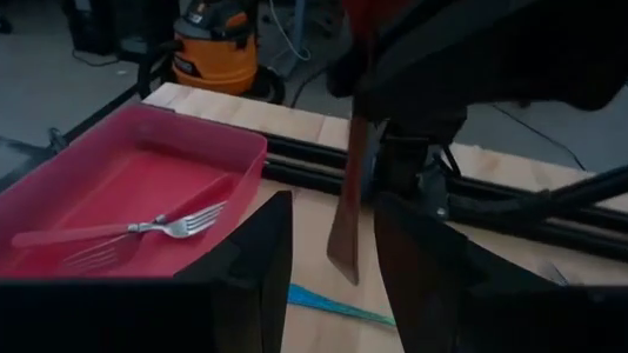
Query: What movement along the gripper's own three axes takes its tips to the red fork handle seen at (28, 239) (cm)?
Result: Left by 27.1 cm, then down by 14.6 cm, then forward by 20.4 cm
Query: teleop check: sideways distance from claw to the red tray seen at (152, 155) (cm)?
Result: Left by 21.2 cm
Query: Along the gripper's pointing direction, how far is the fingertip plane from the red tray seen at (152, 155) (cm)?
Result: Approx. 36.1 cm
